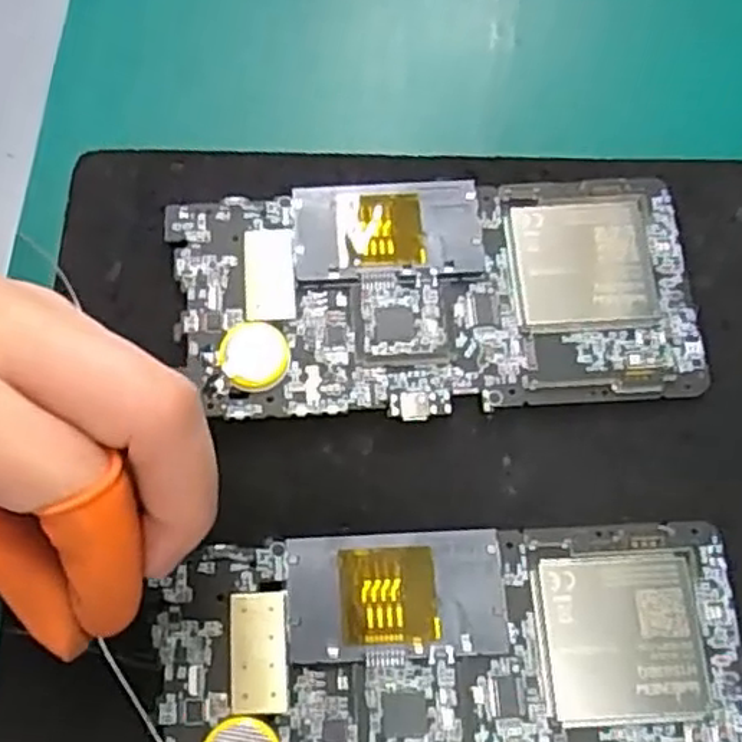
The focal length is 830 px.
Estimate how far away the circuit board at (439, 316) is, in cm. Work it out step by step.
Endpoints: (180, 320), (687, 279)
True size ≈ 15.2 cm
Size in the image = √((687 − 180)² + (320 − 279)²) = 509 px
Distance = focal length × true size ÷ size in the image = 830 × 15.2 ÷ 509 = 24.8 cm
